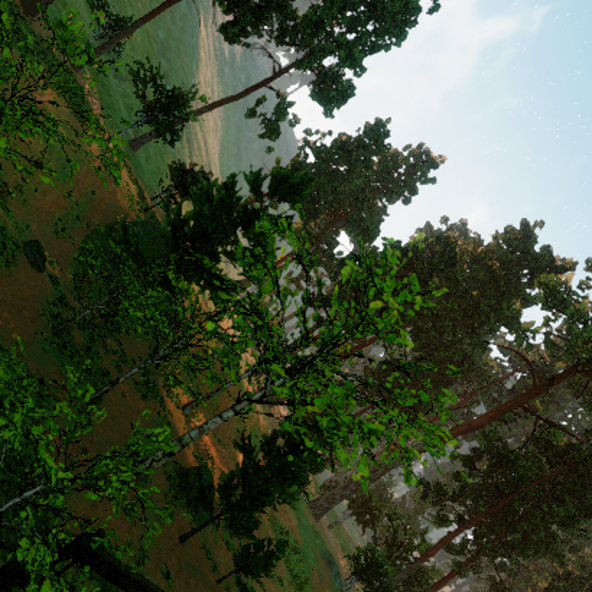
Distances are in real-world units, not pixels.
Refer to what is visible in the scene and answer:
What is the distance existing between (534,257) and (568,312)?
1209 centimetres

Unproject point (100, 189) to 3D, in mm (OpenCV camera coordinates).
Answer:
(-12156, -6500, 28028)

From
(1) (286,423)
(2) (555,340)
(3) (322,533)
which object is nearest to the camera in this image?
(1) (286,423)

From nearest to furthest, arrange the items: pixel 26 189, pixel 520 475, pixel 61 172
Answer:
pixel 26 189 < pixel 61 172 < pixel 520 475

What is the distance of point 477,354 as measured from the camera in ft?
200

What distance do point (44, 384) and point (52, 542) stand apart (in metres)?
9.87

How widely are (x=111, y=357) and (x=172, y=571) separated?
1090 centimetres

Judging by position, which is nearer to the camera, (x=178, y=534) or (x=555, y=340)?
(x=178, y=534)

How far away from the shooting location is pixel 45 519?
11.6 m

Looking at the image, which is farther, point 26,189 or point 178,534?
point 26,189

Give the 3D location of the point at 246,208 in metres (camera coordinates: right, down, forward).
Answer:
(-2.59, -4.34, 23.30)

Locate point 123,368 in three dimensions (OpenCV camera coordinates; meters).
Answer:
(-9.38, 3.97, 24.22)

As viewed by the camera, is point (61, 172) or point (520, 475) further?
point (520, 475)

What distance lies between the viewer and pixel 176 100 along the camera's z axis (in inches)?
1250

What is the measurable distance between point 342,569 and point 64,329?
44535 millimetres

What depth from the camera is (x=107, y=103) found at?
38.5 meters

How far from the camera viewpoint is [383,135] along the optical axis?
1956 inches

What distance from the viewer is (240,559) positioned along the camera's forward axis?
20166mm

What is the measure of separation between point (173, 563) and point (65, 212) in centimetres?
1956

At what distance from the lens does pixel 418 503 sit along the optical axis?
2784 inches

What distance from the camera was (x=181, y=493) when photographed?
22558mm

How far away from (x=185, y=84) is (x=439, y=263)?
43.1 meters

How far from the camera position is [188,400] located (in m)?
32.3
